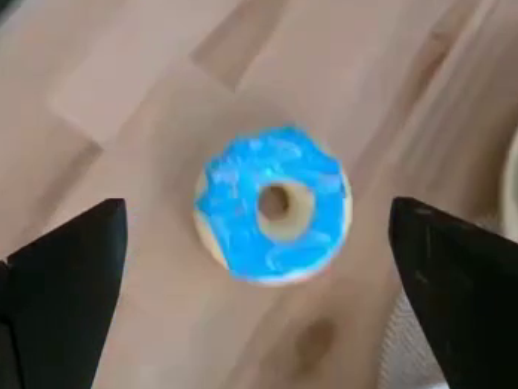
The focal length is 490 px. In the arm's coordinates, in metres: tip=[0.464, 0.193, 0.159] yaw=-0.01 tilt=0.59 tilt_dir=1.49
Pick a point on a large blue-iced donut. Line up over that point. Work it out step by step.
Large blue-iced donut: at (273, 204)
Spot straight below the gripper: (229, 234)
Offset right in the picture: about 0.024 m
Offset up in the picture: about 0.015 m
Picture right, in the arm's axes = (cos(yaw), sin(yaw)) = (cos(-0.01), sin(-0.01)) = (1.000, -0.010)
Picture up, in the arm's axes = (-sin(yaw), cos(yaw)) = (0.010, 1.000)
Move = offset right * picture right + offset up * picture up = 0.024 * (1.000, -0.010) + 0.015 * (0.010, 1.000) = (0.024, 0.015) m
New position = tip + move = (0.464, 0.193) + (0.024, 0.015) = (0.488, 0.208) m
Distance to move = sqrt(0.024^2 + 0.015^2) = 0.028 m
Lined up already (within 0.02 m)? 0.028 >= 0.02, so no
